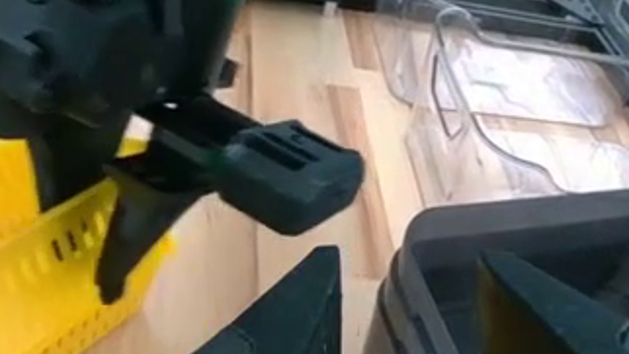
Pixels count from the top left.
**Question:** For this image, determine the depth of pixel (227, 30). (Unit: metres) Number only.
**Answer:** 0.234

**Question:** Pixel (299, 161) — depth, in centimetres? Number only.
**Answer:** 20.4

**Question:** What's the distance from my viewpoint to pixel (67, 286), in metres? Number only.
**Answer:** 0.282

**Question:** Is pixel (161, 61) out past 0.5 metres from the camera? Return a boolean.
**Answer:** false

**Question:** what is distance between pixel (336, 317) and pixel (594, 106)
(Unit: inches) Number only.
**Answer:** 23.3

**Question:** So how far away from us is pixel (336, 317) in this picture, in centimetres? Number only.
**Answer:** 9.4

